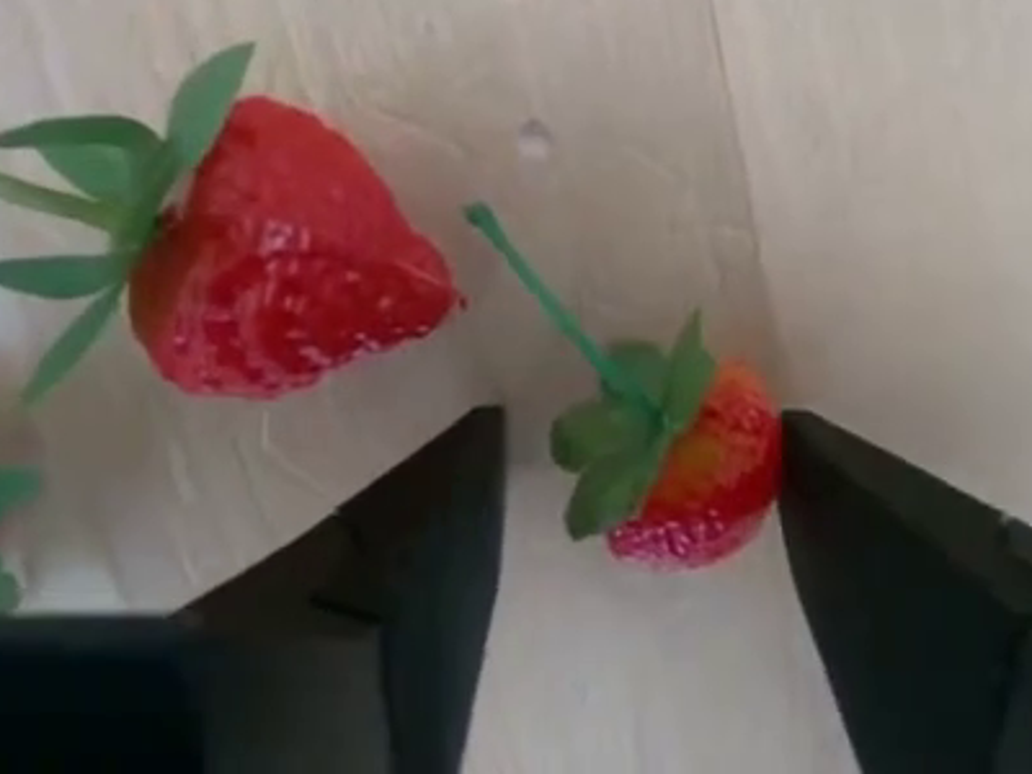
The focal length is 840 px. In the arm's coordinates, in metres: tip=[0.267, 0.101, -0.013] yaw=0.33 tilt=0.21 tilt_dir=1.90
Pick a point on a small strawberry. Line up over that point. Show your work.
Small strawberry: pixel (684, 465)
Spot straight below the gripper: (651, 448)
Gap right in the image ≈ 0.002 m
Gap up in the image ≈ 0.002 m
Image right, in the arm's axes = (cos(yaw), sin(yaw)) = (cos(0.33), sin(0.33)) = (0.946, 0.324)
Image up, in the arm's axes = (-sin(yaw), cos(yaw)) = (-0.324, 0.946)
Move = gap right · image right + gap up · image up = 0.002 · (0.946, 0.324) + 0.002 · (-0.324, 0.946) = (0.001, 0.003) m
New position = tip + move = (0.267, 0.101) + (0.001, 0.003) = (0.268, 0.104) m
Length of the move = √(0.001² + 0.003²) = 0.003 m
Lined up before moving (within 0.02 m)? 0.003 < 0.02, so yes
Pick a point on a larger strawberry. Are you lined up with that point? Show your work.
Larger strawberry: pixel (282, 246)
Spot straight below the gripper: (651, 448)
Gap right in the image ≈ -0.038 m
Gap up in the image ≈ 0.028 m
Image right, in the arm's axes = (cos(yaw), sin(yaw)) = (cos(0.33), sin(0.33)) = (0.946, 0.324)
Image up, in the arm's axes = (-sin(yaw), cos(yaw)) = (-0.324, 0.946)
Move = gap right · image right + gap up · image up = -0.038 · (0.946, 0.324) + 0.028 · (-0.324, 0.946) = (-0.045, 0.014) m
New position = tip + move = (0.267, 0.101) + (-0.045, 0.014) = (0.222, 0.115) m
Length of the move = √((-0.045)² + 0.014²) = 0.047 m
Lined up (within 0.02 m)? 0.047 ≥ 0.02, so no
